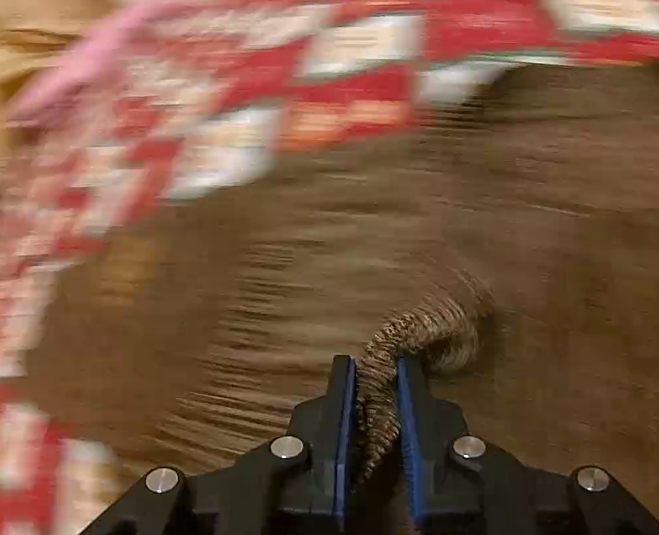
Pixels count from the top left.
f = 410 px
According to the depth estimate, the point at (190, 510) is 6.5cm from the camera.
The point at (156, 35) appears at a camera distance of 88.7cm.
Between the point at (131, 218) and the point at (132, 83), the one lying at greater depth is the point at (132, 83).
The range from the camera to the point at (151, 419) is 17.3cm.
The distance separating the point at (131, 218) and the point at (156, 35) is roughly 87.2cm.
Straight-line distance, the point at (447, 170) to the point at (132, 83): 69.1cm.
